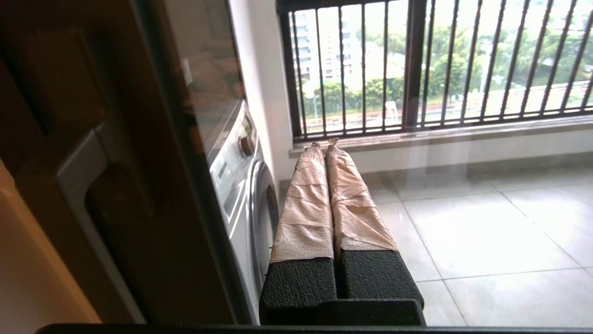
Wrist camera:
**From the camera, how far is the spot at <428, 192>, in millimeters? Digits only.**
1977

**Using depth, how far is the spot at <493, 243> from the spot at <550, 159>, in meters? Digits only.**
1.011

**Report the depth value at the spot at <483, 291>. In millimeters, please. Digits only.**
1307

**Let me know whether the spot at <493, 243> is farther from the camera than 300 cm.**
no

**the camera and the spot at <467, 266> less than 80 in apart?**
yes

